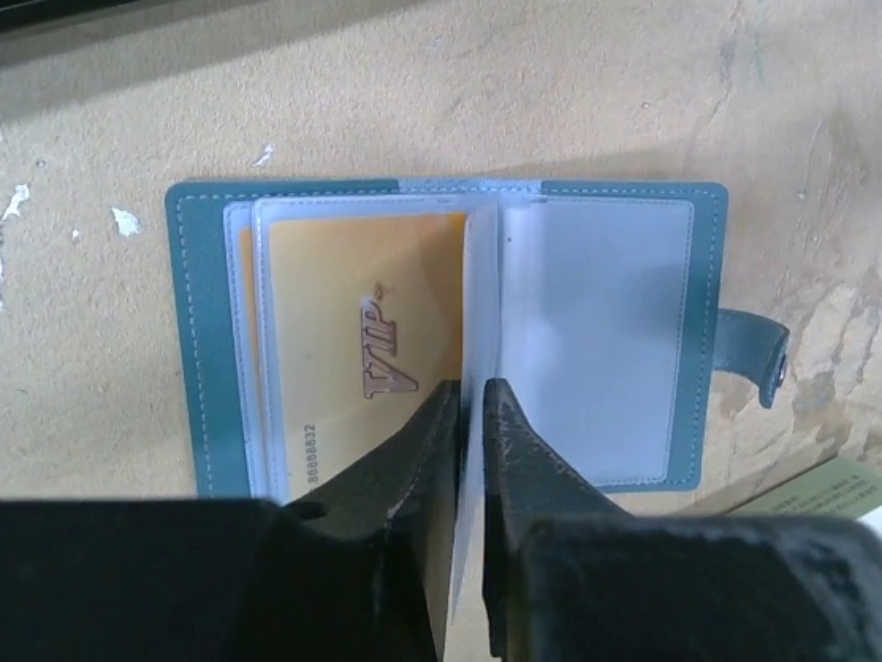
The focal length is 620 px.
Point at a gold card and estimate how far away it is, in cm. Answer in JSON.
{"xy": [366, 287], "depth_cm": 16.4}
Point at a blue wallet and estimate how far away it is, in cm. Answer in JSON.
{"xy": [591, 279], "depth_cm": 18.8}
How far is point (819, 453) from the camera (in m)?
0.276
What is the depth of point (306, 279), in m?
0.159
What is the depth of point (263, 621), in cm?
2.9
